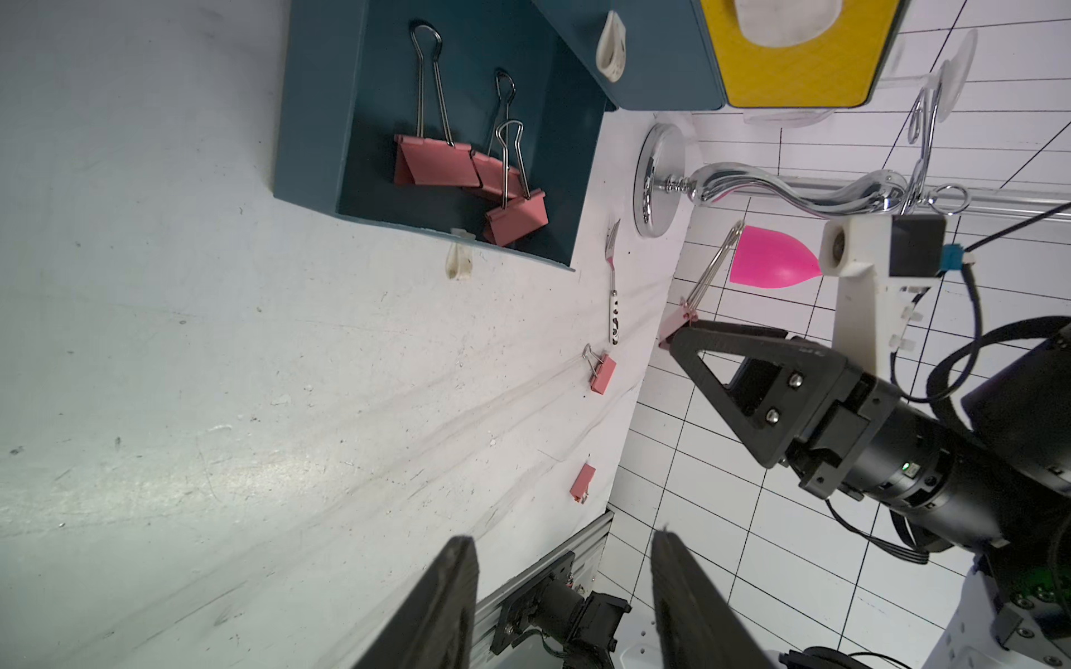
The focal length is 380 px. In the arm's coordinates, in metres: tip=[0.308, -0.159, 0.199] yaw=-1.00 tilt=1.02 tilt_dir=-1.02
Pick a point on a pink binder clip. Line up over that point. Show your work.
Pink binder clip: pixel (515, 219)
Where the gripper would land: (230, 352)
Error right in the picture ≈ 0.183 m
Error up in the picture ≈ 0.029 m
Picture right, in the arm's axes = (cos(yaw), sin(yaw)) = (cos(-1.00), sin(-1.00)) = (0.540, -0.841)
Picture up, in the arm's axes = (-sin(yaw), cos(yaw)) = (0.841, 0.540)
Move = error right · picture right + error up · picture up = 0.183 · (0.540, -0.841) + 0.029 · (0.841, 0.540) = (0.123, -0.138) m
Target = tip + move = (0.308, -0.159) + (0.123, -0.138) = (0.431, -0.297) m
Distance to move = √(0.123² + (-0.138)²) = 0.185 m
Lined up before moving (within 0.02 m)? 0.185 ≥ 0.02, so no
